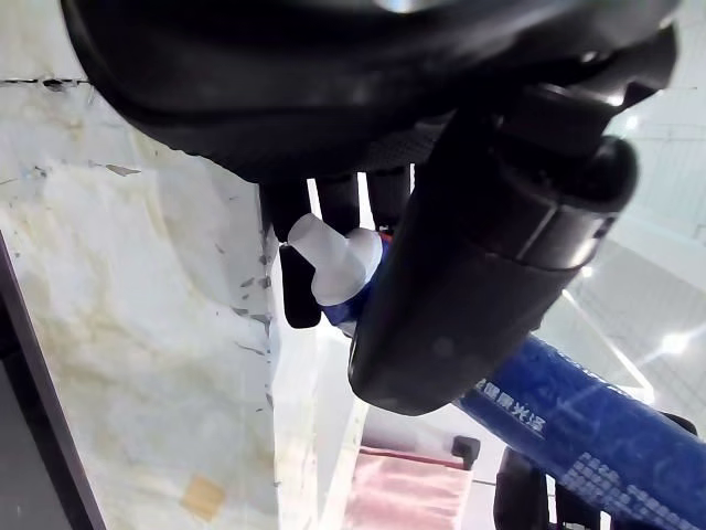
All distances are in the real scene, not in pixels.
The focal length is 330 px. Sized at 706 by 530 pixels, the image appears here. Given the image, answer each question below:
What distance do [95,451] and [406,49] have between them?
0.281 meters

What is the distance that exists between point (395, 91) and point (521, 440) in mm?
86

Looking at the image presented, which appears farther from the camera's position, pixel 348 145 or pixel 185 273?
pixel 185 273

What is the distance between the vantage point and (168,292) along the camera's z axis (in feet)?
0.488

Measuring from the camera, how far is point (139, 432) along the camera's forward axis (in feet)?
0.617

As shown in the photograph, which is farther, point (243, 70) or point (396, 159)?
point (396, 159)

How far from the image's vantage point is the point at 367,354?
0.068m

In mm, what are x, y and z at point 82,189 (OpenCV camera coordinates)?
(-123, -38, 141)

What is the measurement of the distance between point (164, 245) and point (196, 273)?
0.057 feet

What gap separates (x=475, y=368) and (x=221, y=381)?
0.141 m

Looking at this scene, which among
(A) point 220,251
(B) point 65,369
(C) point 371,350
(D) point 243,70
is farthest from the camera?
(B) point 65,369

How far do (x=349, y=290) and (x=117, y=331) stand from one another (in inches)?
5.29

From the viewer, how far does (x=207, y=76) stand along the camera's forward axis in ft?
0.147

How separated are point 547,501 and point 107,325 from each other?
0.685 feet

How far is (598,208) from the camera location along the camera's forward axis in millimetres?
40

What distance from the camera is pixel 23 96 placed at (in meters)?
0.131

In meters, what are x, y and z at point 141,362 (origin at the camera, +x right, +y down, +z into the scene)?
(-0.115, 0.043, 0.167)

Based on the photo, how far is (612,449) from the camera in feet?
0.245

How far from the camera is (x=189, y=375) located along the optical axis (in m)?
0.165

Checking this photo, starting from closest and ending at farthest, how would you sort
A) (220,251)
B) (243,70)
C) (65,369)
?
(243,70) < (220,251) < (65,369)

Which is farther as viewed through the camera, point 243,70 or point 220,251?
point 220,251

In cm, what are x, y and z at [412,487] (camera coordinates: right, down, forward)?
(10.0, 50.6, 80.8)

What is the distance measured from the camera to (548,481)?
0.404 ft
